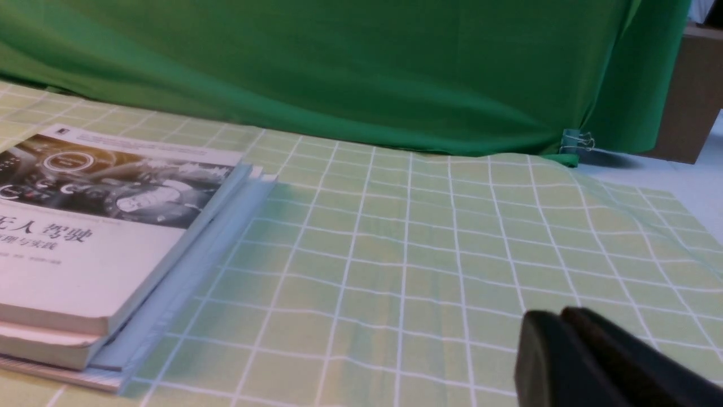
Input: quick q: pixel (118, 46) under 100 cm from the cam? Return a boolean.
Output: True
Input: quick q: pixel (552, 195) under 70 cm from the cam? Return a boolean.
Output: True
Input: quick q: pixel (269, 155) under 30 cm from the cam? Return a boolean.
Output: False
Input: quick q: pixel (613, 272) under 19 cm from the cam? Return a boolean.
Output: False
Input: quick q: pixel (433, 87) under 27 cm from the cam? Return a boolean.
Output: False
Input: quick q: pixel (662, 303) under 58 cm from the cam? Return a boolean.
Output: True
